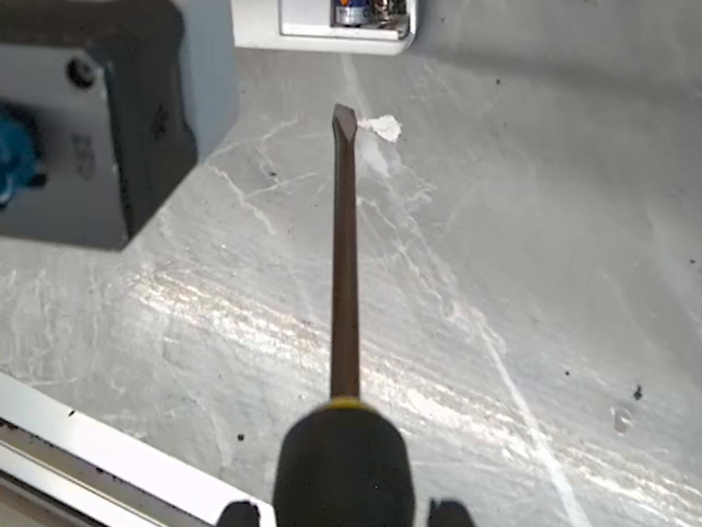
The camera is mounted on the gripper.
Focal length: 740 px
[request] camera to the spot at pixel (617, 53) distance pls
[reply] 20.2 cm
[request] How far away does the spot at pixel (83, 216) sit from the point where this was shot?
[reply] 10.6 cm
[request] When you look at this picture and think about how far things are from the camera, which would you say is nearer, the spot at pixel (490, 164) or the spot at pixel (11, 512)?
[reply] The spot at pixel (490, 164)
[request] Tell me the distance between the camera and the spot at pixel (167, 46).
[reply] 10.7 cm
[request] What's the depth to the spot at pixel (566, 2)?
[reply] 20.2 cm
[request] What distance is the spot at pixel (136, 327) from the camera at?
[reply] 25.9 cm
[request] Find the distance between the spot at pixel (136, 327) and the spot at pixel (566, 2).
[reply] 17.1 cm
